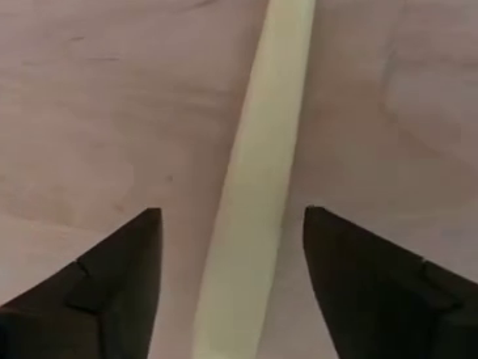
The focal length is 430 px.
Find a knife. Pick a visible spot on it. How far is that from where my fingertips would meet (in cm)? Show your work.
Where the fingertips would meet: at (232, 224), depth ≈ 10.9 cm
Knife: at (239, 269), depth ≈ 11.9 cm
Ahead = object depth − fingertip depth = 11.9 − 10.9 = 1.0 cm
Right of the fingertips ≈ 0.3 cm
Down from the fingertips ≈ 1.5 cm
Straight-line distance = √(ahead² + right² + down²) = √(1.0² + 0.3² + 1.5²) = 1.8 cm
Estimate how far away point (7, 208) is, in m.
0.146
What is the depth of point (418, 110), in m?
0.108
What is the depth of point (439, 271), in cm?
6.9
